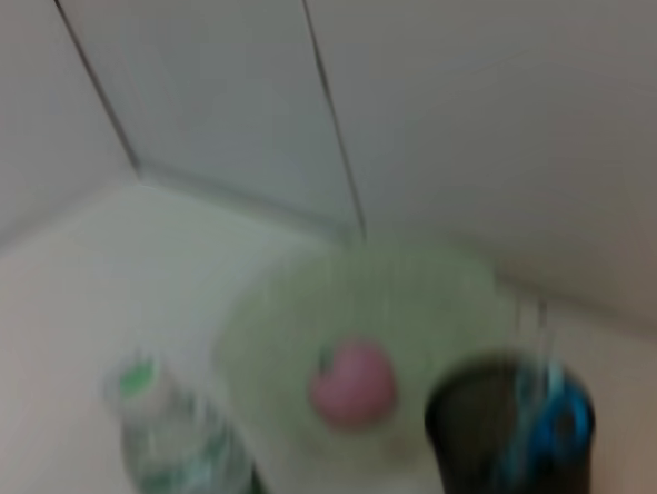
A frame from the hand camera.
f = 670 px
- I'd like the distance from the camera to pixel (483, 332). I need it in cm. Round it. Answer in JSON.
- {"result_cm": 51}
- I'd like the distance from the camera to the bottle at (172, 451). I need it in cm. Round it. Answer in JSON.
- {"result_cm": 33}
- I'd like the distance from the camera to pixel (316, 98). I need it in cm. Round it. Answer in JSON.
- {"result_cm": 57}
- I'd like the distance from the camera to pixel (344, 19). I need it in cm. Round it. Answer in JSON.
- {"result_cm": 49}
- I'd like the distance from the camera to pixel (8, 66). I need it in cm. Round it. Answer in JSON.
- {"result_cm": 74}
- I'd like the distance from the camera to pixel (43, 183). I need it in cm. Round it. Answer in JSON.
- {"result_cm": 82}
